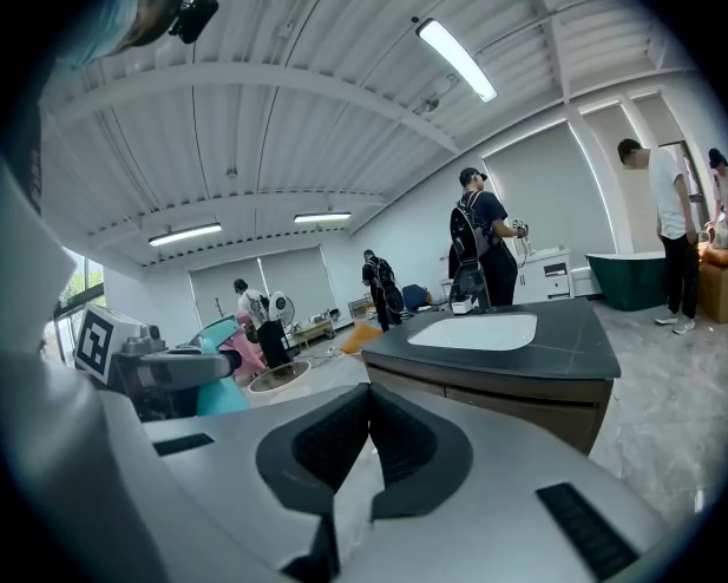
Operator: Relative to the camera, is pixel (229,310) farther off than pixel (450,159)?
a) Yes
b) No
Robot: a
Operator: Between pixel (522,301) and pixel (380,183), what's closest to the camera?
a) pixel (380,183)
b) pixel (522,301)
Robot: b
Operator: How far is it from pixel (450,159) over to pixel (522,301)?
a) 123 centimeters
b) 257 centimeters
c) 59 centimeters
Robot: b
Operator: Compute the depth of pixel (376,157) in camera coordinates.
a) 394 centimeters
b) 153 centimeters
c) 245 centimeters
Robot: c
Operator: Work out how much farther pixel (425,297) lies from the camera than pixel (389,135) does.
a) 81 centimeters
b) 128 centimeters
Robot: a
Operator: Measure pixel (376,157) to pixel (389,135), straight line.
a) 70 centimeters
b) 104 centimeters
c) 153 centimeters
d) 48 centimeters
Robot: d
Operator: How long would a straight line from pixel (380,183) to pixel (229,310) be?
a) 449 centimeters
b) 243 centimeters
Robot: a
